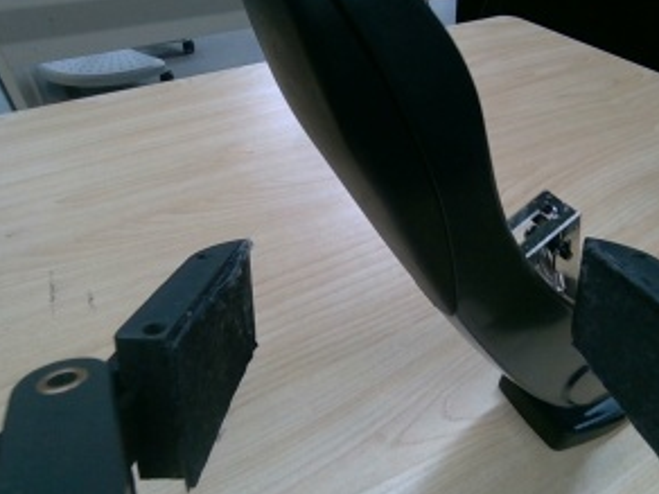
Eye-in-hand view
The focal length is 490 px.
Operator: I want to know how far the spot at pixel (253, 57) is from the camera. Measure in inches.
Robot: 82.8 inches, roughly.
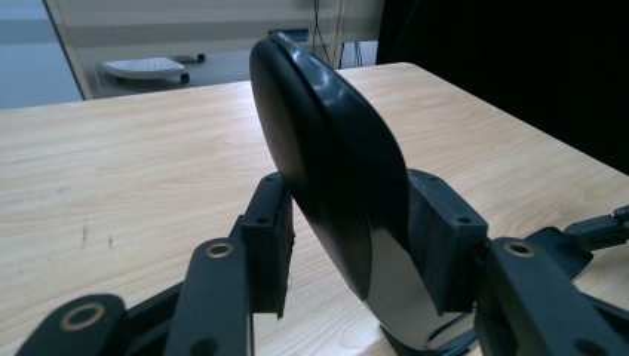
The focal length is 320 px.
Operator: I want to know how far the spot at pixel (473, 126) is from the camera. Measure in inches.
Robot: 20.8 inches, roughly.
